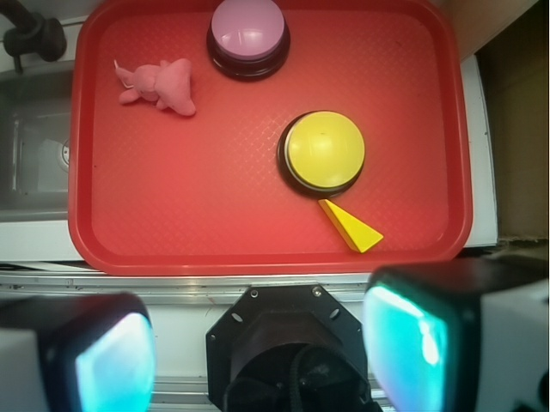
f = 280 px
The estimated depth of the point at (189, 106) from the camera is 27.6 cm.
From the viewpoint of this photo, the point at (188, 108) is 27.6 cm away.
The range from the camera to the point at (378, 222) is 28.6 cm.
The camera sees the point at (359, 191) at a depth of 28.8 cm.
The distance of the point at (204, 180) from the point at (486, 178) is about 30.4 cm.
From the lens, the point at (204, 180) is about 28.7 cm away.
